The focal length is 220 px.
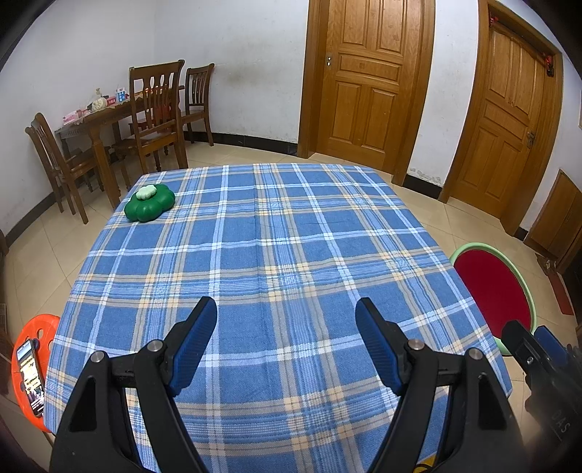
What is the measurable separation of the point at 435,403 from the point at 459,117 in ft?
6.11

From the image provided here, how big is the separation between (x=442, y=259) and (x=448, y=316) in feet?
0.34

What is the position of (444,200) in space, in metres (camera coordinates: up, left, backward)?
(0.352, -1.354, -1.579)

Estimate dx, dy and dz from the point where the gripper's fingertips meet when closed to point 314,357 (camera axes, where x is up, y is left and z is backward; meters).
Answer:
(-0.072, -0.024, -0.053)

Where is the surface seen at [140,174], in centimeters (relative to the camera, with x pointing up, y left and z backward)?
(62.1, 138.6, -169.4)

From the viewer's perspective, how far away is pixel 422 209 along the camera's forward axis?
1467 mm

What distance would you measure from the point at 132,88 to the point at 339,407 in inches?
58.55

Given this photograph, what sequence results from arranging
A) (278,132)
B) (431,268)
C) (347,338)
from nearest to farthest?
1. (347,338)
2. (431,268)
3. (278,132)

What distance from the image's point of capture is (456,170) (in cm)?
139.4

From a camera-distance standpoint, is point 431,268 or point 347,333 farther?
point 431,268

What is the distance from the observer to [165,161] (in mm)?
1892

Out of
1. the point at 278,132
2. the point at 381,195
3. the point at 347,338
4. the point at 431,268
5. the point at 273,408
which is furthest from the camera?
the point at 278,132

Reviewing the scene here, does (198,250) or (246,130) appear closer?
(198,250)

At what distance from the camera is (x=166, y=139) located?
1.25 meters

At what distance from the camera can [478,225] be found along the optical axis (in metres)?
1.40

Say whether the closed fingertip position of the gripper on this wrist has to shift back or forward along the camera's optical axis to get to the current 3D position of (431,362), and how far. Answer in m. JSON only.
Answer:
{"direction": "back", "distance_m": 0.073}

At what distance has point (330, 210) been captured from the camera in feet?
1.17

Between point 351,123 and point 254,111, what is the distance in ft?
3.02

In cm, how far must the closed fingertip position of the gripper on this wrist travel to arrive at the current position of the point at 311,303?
10.5

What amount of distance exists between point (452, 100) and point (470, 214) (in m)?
1.00

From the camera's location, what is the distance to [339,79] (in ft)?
5.04

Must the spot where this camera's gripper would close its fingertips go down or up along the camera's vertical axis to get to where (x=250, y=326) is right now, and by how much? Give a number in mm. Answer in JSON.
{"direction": "down", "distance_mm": 49}

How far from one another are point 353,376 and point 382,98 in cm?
201.5

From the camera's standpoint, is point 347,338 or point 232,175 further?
point 232,175

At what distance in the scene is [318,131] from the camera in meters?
1.94

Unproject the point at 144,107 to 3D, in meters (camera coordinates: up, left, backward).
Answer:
(0.811, 0.874, -0.966)

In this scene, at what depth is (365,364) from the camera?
0.581 ft
